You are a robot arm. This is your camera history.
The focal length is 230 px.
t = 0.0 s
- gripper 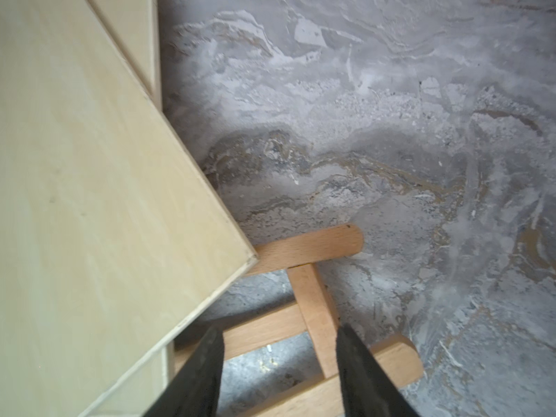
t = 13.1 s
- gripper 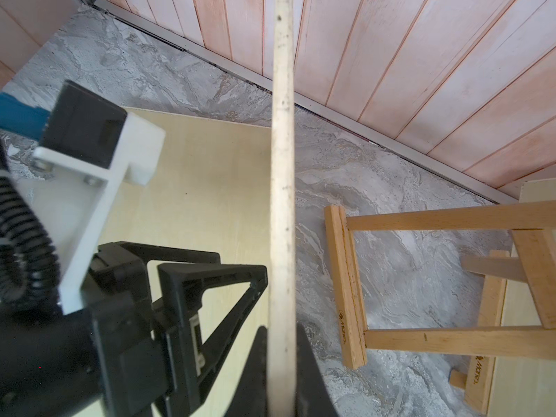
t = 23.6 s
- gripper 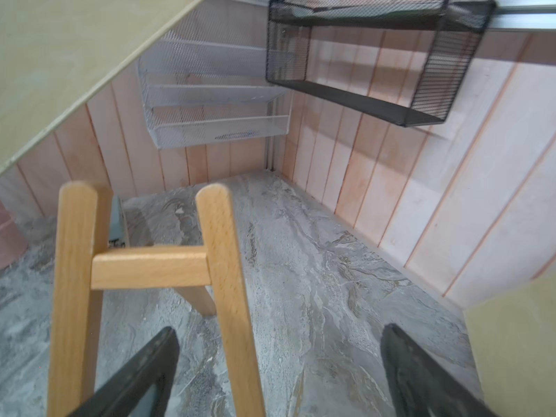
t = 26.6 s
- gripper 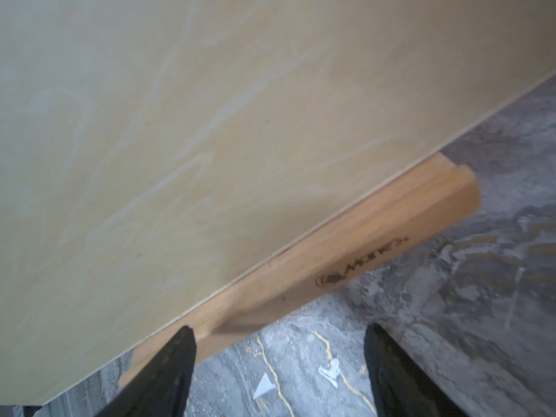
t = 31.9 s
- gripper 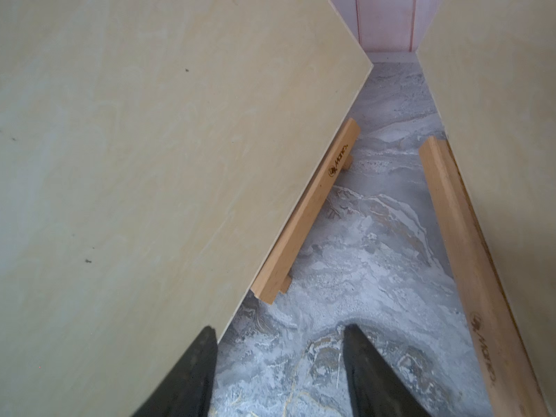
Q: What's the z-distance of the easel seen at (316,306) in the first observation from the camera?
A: Estimated at 148 millimetres.
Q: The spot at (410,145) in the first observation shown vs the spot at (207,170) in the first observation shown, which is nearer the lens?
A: the spot at (410,145) in the first observation shown
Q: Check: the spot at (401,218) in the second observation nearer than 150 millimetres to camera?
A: No
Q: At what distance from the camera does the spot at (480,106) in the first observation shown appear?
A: Its depth is about 161 millimetres.
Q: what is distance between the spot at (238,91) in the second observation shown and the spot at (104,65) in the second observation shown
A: I'd say 266 millimetres.
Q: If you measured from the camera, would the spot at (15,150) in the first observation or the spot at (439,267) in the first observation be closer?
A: The spot at (439,267) in the first observation is nearer the lens.
